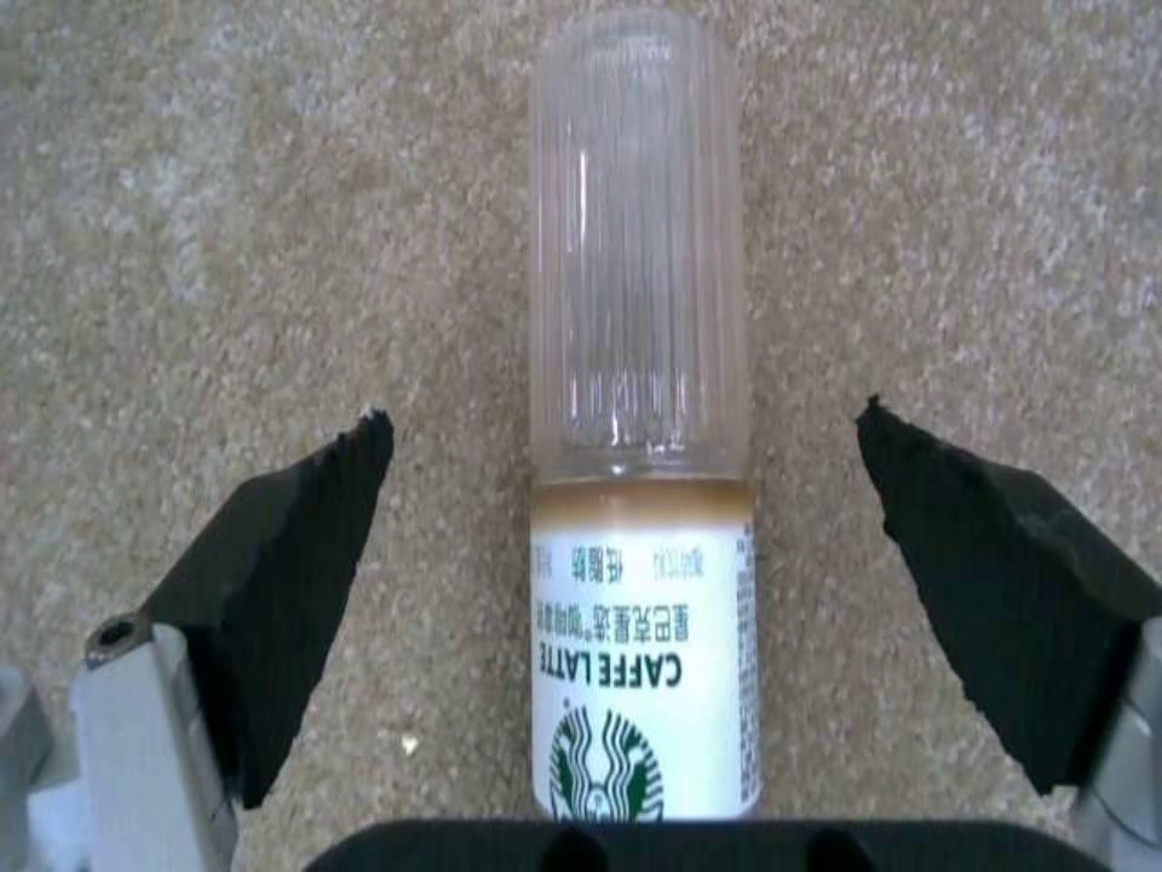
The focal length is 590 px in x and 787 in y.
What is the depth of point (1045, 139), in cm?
18.5
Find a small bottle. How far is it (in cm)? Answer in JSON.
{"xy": [643, 504], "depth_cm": 11.6}
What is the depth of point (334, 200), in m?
0.169
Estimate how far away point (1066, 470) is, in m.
0.177
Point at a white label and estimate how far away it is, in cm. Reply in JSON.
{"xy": [643, 613], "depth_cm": 11.3}
